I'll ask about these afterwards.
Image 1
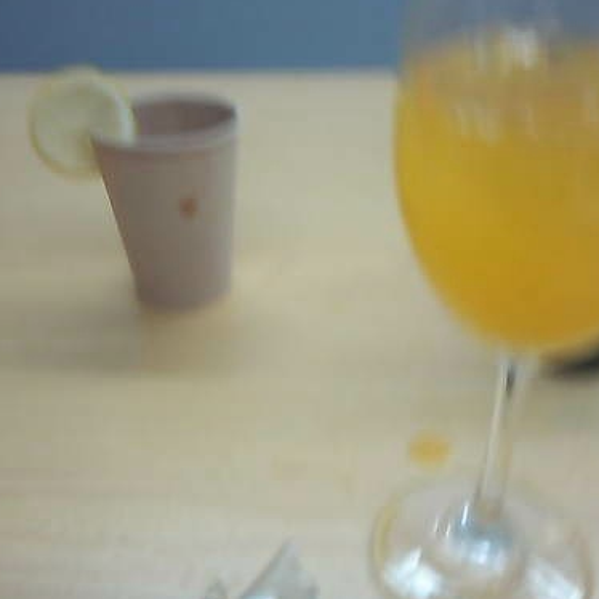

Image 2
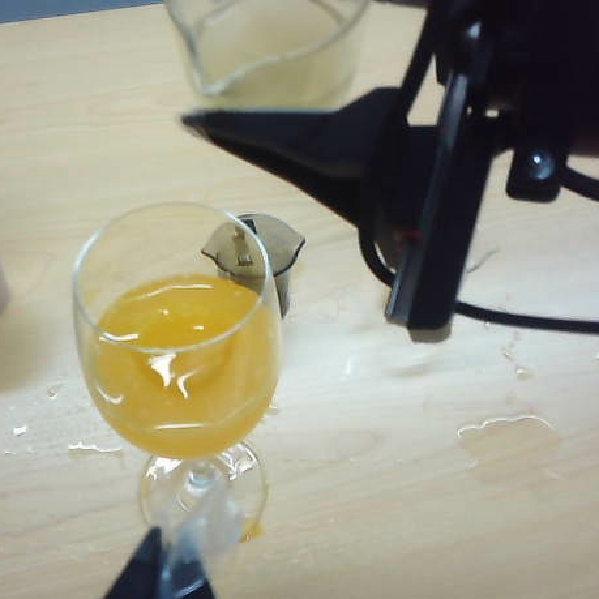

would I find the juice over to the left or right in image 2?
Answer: left
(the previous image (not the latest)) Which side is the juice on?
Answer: right
